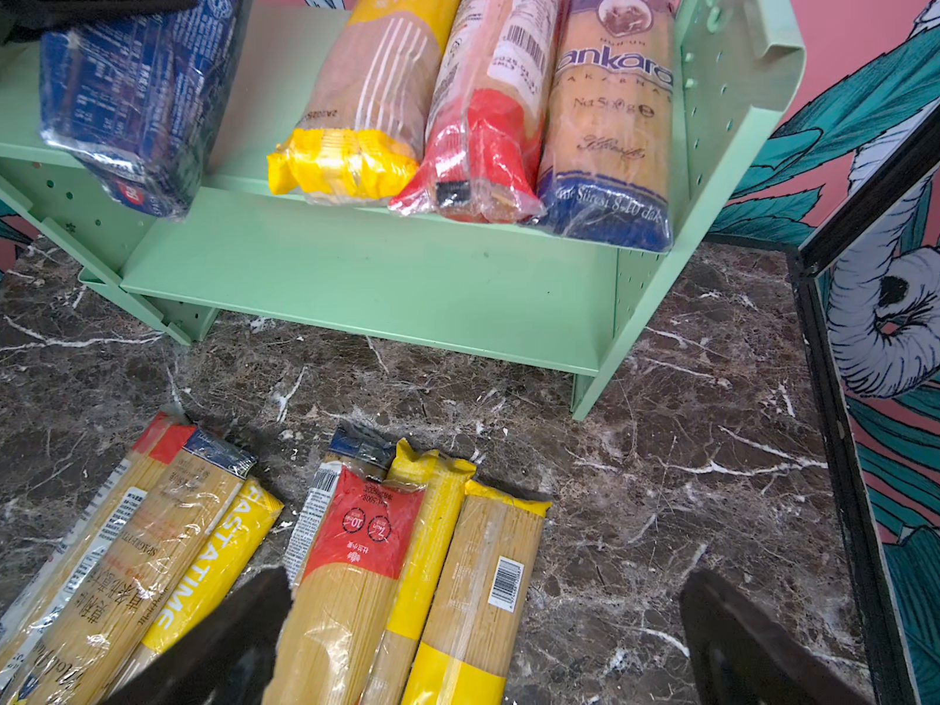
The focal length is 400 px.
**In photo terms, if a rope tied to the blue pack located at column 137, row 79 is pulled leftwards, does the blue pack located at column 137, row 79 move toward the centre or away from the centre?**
away from the centre

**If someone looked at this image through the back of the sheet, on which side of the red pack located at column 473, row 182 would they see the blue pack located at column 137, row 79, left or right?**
right

